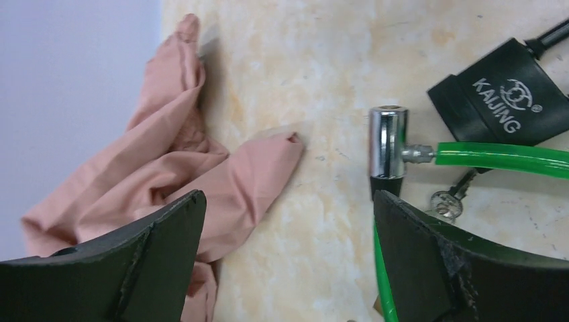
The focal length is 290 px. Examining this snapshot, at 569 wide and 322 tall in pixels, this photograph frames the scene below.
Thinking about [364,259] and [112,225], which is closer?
[364,259]

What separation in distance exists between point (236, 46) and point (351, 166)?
221 mm

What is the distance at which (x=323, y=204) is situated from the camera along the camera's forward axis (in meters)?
0.264

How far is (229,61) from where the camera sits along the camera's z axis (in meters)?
0.371

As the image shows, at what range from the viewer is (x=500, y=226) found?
0.549 ft

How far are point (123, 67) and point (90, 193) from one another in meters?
0.305

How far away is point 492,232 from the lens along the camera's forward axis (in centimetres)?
17.0

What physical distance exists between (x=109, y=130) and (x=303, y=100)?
1.332ft

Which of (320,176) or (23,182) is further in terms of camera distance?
(23,182)

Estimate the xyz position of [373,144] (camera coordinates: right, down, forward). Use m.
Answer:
(0.049, -0.010, 0.167)

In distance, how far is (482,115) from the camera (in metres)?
0.149

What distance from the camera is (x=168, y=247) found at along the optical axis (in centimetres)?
10.3

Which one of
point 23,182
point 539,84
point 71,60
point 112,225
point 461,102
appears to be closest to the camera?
point 539,84

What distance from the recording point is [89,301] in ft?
0.208

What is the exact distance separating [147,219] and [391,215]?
9.6cm

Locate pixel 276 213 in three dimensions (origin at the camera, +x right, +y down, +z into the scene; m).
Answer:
(-0.014, 0.056, 0.311)

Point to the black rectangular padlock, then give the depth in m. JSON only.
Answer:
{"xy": [500, 101], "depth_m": 0.144}

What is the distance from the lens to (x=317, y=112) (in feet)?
0.872
